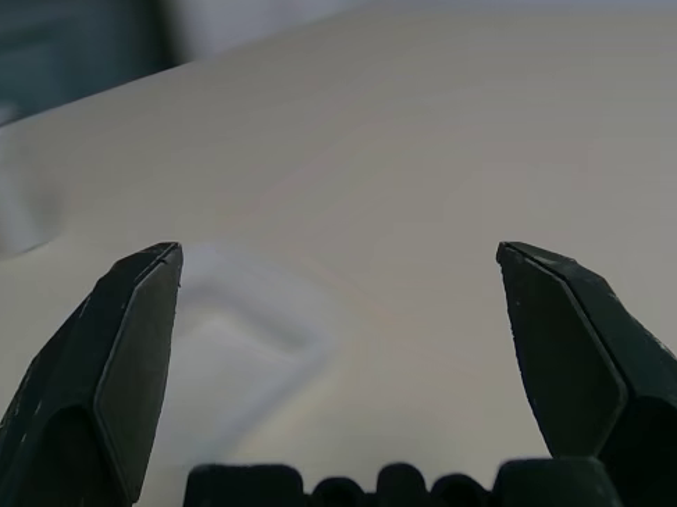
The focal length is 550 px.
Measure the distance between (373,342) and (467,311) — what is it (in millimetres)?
59

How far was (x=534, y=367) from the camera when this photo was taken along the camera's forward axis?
10.9 cm

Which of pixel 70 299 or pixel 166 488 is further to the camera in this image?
pixel 70 299

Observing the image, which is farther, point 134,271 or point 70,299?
point 70,299

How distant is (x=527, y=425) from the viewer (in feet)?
0.820

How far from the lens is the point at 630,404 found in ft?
0.262

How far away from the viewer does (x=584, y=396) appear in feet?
0.297

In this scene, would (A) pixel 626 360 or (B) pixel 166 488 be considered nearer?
(A) pixel 626 360

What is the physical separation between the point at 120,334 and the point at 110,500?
0.026 m

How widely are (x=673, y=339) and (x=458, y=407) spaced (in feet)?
0.385

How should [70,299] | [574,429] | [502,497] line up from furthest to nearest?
[70,299], [574,429], [502,497]

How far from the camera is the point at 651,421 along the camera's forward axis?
0.262 feet

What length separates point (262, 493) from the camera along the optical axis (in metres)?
0.062

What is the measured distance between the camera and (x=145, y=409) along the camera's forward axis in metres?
0.094

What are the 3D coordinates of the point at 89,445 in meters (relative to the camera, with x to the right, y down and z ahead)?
(-0.036, 0.028, 0.077)

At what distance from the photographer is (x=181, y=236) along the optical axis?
0.432m

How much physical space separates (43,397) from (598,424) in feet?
0.264

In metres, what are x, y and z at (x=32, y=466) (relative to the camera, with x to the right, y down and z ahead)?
(-0.037, 0.026, 0.065)

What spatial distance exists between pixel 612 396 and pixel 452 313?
23.9 centimetres

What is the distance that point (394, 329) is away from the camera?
313 mm

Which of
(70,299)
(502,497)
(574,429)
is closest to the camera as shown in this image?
(502,497)

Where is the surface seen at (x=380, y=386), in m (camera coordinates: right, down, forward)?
(0.020, 0.066, 0.277)

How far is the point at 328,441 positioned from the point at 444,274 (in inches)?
5.63
